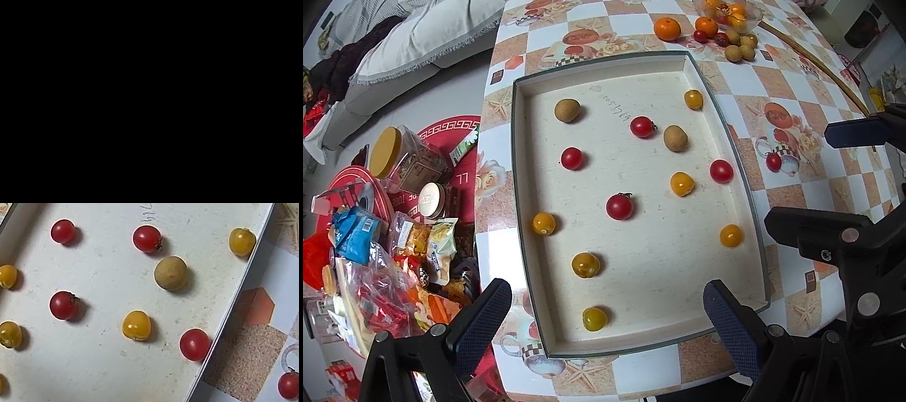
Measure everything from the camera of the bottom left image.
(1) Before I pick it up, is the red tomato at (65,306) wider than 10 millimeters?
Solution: yes
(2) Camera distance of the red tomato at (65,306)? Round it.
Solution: 9 inches
